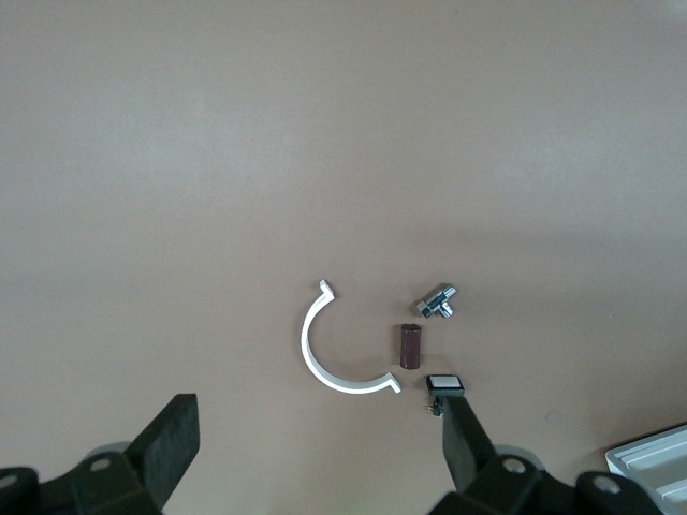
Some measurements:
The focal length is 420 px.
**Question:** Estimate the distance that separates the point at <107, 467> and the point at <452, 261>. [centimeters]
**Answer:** 54.4

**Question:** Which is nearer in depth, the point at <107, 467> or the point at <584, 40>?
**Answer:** point at <107, 467>

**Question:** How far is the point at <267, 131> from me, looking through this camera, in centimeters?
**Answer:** 56.5

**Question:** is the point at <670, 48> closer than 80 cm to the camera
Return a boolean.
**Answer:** True

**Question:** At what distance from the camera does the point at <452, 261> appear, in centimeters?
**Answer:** 60.1

